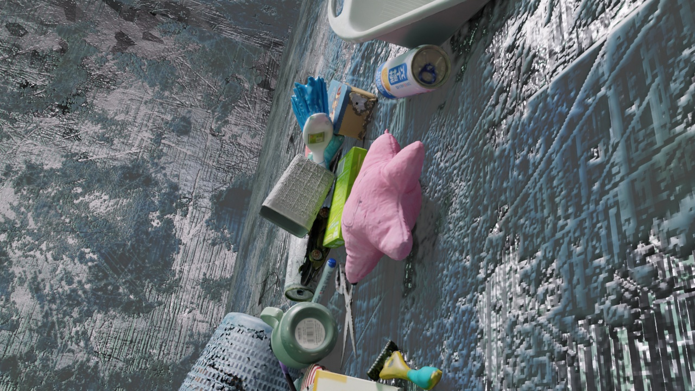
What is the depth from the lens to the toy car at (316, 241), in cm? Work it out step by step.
Opposite edges: (327, 207), (305, 286)
Real span across the line of sight ≈ 14.5 cm
Span in pixels = √((327 − 305)² + (286 − 207)²) = 82 px
Focal length ≈ 500 px
Distance = focal length × real span / span in pixels = 500 × 14.5 / 82 = 88.4 cm
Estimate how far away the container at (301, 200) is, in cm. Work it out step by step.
Opposite edges: (317, 163), (280, 227)
Real span across the line of sight ≈ 12.8 cm
Span in pixels = √((317 − 280)² + (227 − 163)²) = 74 px
Distance = focal length × real span / span in pixels = 500 × 12.8 / 74 = 86.5 cm
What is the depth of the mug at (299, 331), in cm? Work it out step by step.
Opposite edges: (260, 318), (334, 319)
Real span across the line of sight ≈ 10.6 cm
Span in pixels = √((334 − 260)² + (319 − 318)²) = 74 px
Distance = focal length × real span / span in pixels = 500 × 10.6 / 74 = 71.6 cm
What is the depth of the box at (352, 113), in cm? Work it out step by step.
Opposite edges: (354, 86), (336, 134)
Real span across the line of sight ≈ 9.3 cm
Span in pixels = √((354 − 336)² + (134 − 86)²) = 51 px
Distance = focal length × real span / span in pixels = 500 × 9.3 / 51 = 91.2 cm
